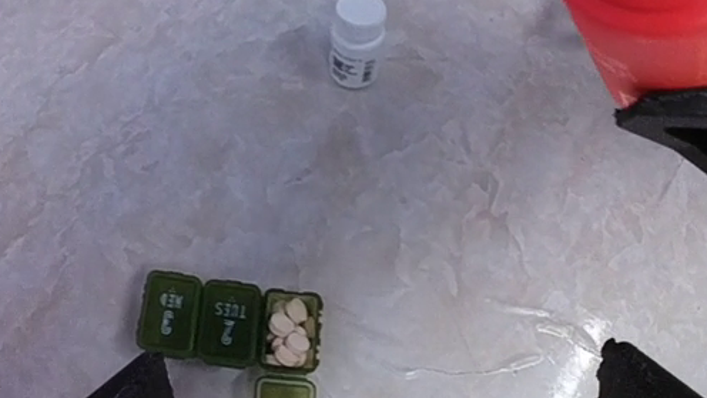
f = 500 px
<question>Does the white pill bottle near x=359, y=20 sit right of your fingertips? Reply YES or NO.</question>
<answer>NO</answer>
<question>Does the white pill bottle near x=359, y=20 appear to the left or to the right of the orange bottle near x=660, y=3 in the frame?</question>
<answer>left</answer>
